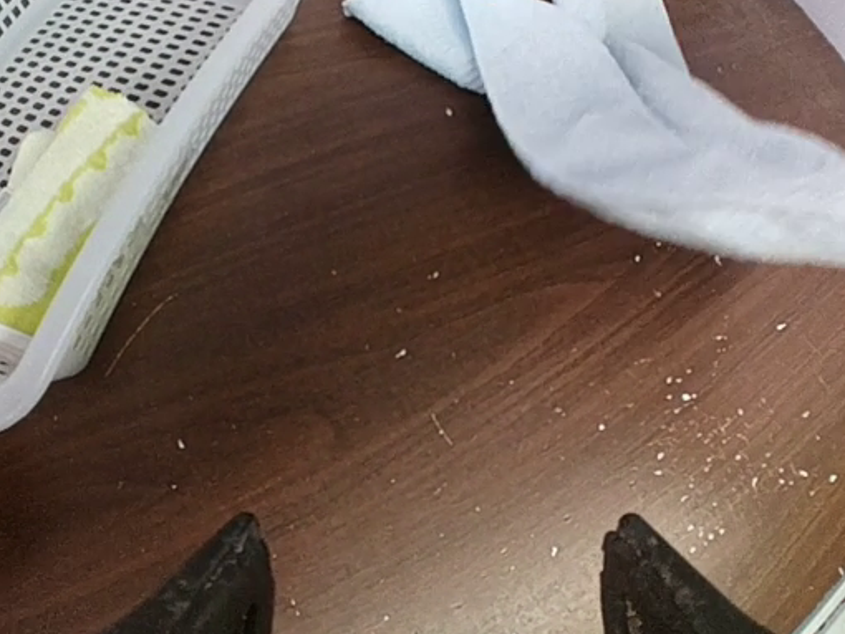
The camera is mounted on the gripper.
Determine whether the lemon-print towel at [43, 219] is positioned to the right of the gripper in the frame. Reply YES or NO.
NO
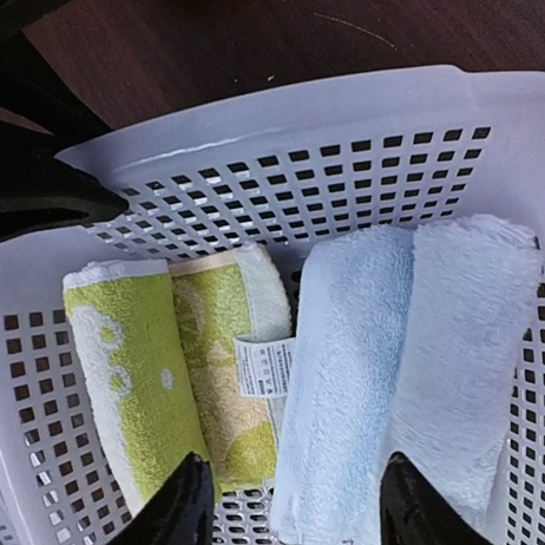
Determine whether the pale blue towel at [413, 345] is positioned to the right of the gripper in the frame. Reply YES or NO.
YES
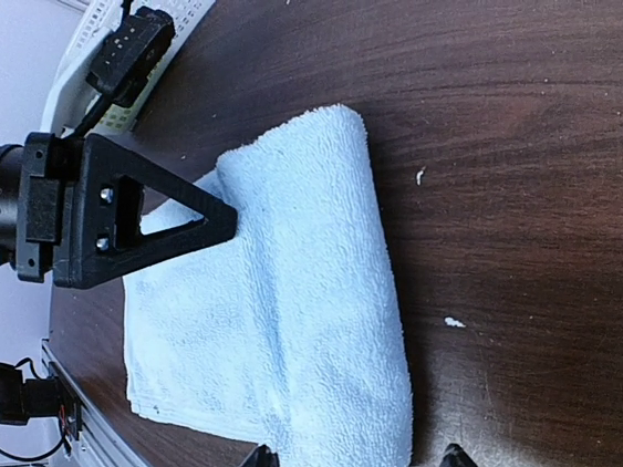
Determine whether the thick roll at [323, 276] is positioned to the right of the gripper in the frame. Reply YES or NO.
NO
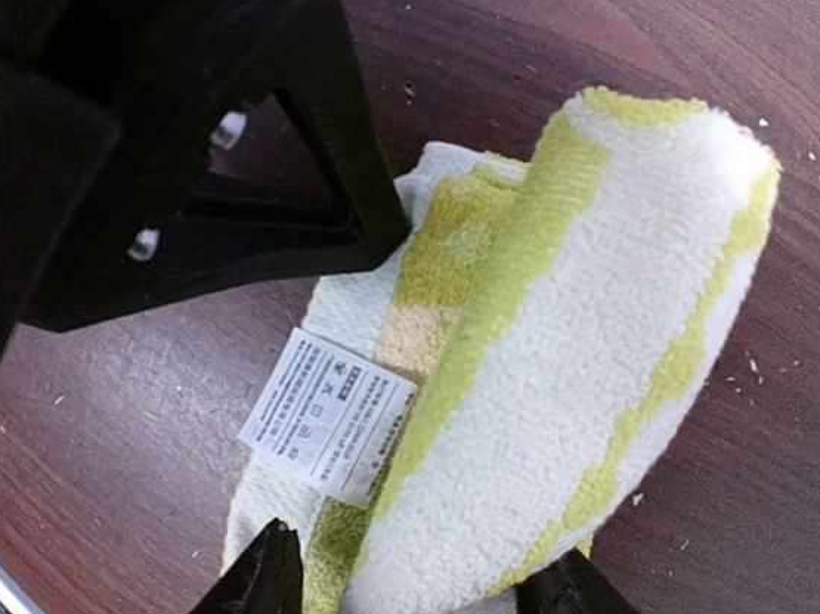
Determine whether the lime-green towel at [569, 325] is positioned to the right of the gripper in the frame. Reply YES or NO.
YES
